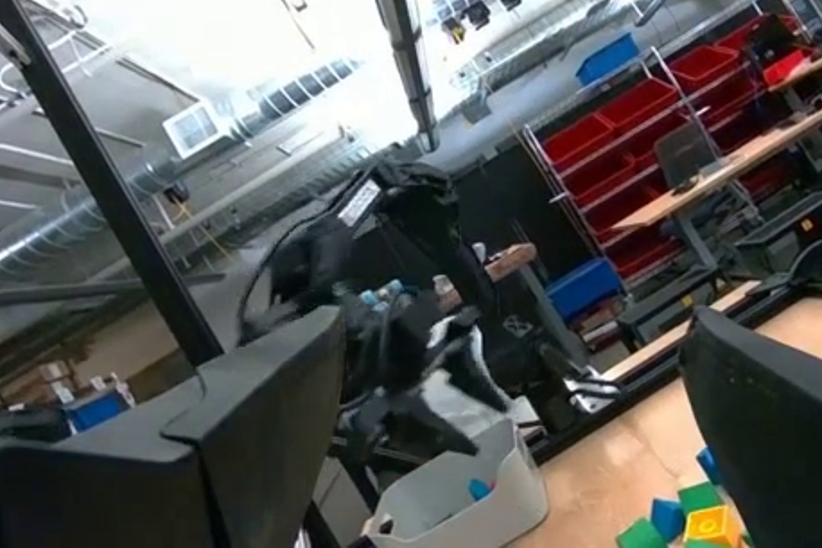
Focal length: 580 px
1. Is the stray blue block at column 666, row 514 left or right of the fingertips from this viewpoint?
Right.
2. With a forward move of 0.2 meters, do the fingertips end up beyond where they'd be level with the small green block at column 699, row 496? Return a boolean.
False
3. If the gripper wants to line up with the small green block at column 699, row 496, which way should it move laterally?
Right.
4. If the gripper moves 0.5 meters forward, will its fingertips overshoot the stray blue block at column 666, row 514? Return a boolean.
True
